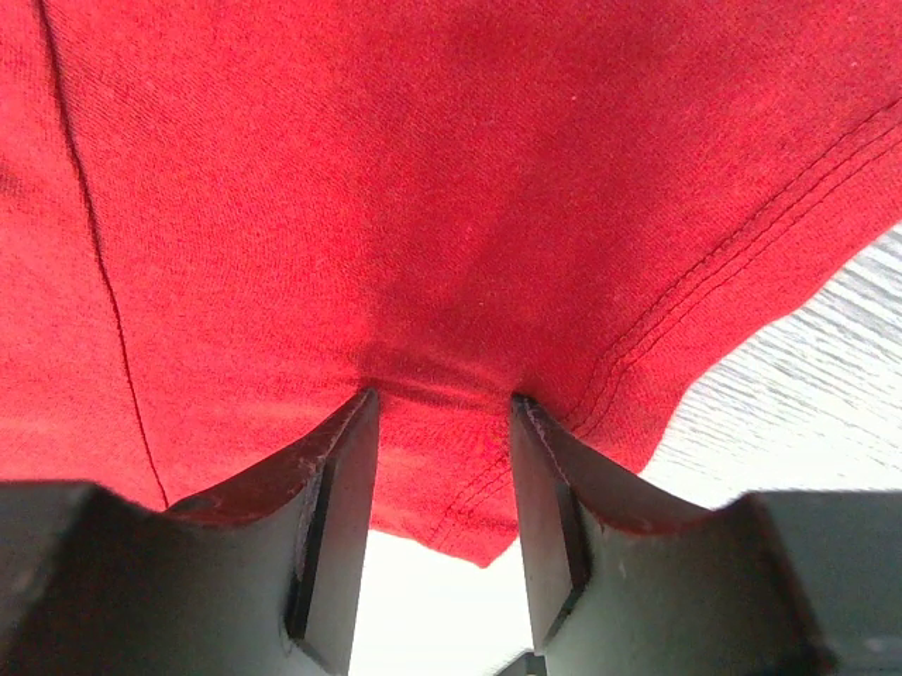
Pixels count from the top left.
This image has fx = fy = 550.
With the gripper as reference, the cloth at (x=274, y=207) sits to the left.
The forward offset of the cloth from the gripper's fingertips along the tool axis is 1.3 centimetres.
